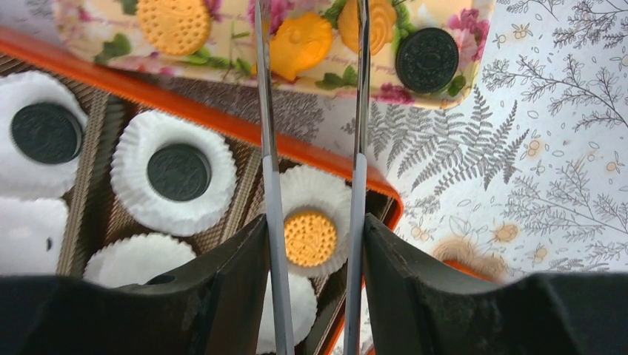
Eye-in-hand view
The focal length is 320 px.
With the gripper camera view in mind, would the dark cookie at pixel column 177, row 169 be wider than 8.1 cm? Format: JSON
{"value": false}
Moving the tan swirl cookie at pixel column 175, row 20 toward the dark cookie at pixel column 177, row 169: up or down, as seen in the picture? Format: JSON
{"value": "down"}
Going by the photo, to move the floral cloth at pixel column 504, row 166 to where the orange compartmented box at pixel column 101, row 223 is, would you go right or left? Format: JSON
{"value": "left"}
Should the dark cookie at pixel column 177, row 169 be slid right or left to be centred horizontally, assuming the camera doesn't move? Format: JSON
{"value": "right"}
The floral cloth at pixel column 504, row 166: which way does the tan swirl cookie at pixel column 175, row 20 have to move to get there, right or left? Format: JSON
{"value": "right"}
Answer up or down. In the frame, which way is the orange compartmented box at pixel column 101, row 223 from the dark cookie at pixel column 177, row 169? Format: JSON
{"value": "down"}
